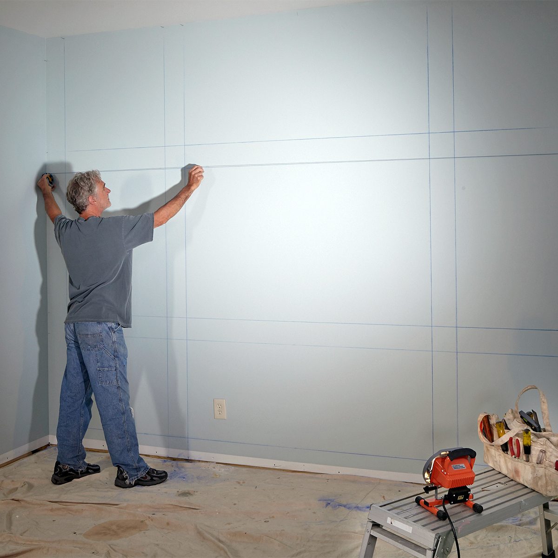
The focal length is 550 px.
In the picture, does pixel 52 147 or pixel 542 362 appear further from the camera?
pixel 52 147

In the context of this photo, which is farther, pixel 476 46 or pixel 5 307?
pixel 5 307

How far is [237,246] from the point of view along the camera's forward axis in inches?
118

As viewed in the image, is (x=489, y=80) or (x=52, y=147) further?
(x=52, y=147)

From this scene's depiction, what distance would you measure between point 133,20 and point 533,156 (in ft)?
7.12

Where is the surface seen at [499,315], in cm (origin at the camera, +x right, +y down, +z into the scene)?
(104, 17, 262)

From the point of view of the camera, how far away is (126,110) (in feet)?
10.3

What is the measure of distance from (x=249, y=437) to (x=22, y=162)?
6.60 feet

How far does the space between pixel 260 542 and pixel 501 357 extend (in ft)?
4.52

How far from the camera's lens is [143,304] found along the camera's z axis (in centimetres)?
316

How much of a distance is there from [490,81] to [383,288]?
42.9 inches

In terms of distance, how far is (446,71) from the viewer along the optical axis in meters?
2.64

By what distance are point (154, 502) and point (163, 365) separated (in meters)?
0.79

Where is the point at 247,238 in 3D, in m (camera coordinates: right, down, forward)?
(-0.17, -0.22, 2.97)

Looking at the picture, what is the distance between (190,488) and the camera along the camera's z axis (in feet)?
9.05

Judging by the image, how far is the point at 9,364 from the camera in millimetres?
3094

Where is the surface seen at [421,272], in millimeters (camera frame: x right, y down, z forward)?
(699, -33, 2717)

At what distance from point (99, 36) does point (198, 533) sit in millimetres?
2683

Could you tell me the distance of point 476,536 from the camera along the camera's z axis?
2271mm

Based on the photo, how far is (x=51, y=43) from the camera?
325cm

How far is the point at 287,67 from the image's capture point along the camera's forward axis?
2.86 m
